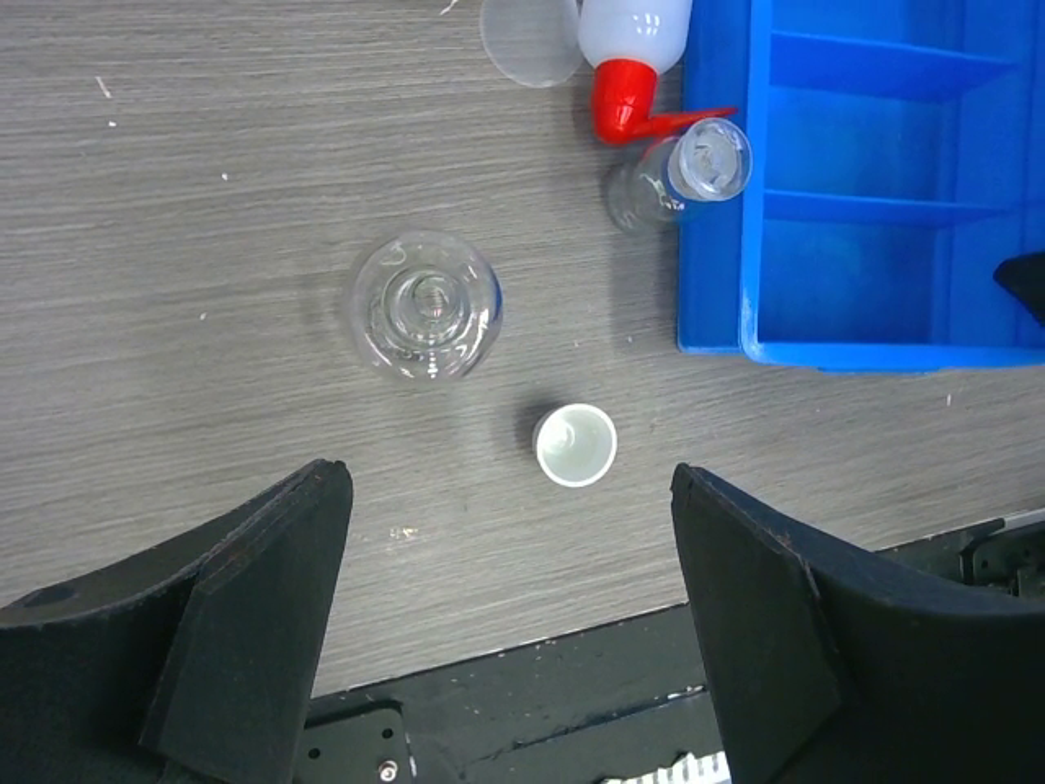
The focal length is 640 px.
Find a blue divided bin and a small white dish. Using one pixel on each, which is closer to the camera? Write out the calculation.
Blue divided bin: pixel (893, 113), depth: about 41.5 cm
Small white dish: pixel (575, 436), depth: about 35.8 cm
Depths: 35.8 < 41.5
Closer: small white dish
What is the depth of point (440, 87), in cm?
35.3
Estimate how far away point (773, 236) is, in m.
0.406
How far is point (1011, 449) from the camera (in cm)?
47.3
